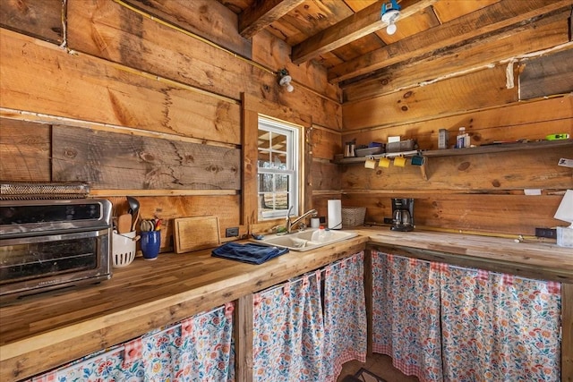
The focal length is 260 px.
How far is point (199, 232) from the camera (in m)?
1.70
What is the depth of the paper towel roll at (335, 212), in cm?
253.5
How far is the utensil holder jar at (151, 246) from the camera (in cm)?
145.7
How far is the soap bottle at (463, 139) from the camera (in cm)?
216.8
